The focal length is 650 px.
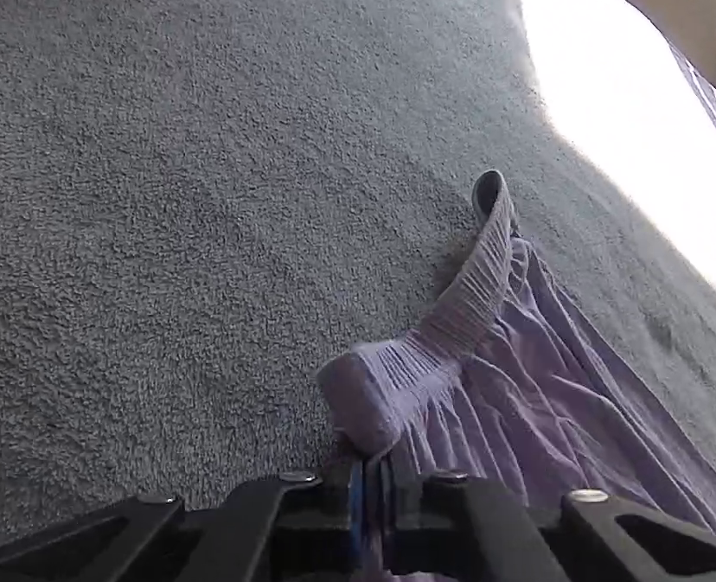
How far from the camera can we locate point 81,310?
0.604 ft

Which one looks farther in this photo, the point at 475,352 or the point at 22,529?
the point at 475,352

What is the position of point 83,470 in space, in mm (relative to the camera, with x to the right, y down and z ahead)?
(-73, 48, 155)

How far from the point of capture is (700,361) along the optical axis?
0.401 m

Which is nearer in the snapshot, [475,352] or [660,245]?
[475,352]

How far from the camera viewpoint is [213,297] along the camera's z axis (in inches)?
8.46

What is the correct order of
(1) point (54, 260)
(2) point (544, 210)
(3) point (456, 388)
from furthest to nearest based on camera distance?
(2) point (544, 210), (3) point (456, 388), (1) point (54, 260)

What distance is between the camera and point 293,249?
0.817ft

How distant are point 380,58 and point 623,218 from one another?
0.217m

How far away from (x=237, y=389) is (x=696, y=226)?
530 mm

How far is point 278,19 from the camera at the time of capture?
35.7 cm

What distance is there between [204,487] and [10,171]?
0.409ft

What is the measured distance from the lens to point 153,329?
195 millimetres

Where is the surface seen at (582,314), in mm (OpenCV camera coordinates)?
(119, 12, 328)

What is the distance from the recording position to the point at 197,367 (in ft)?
0.644

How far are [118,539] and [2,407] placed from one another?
10.2cm

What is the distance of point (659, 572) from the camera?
6.3 centimetres

